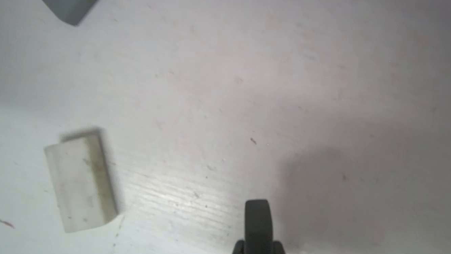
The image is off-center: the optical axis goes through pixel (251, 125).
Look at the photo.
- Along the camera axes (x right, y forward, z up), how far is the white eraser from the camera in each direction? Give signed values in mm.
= (-93, 116, -16)
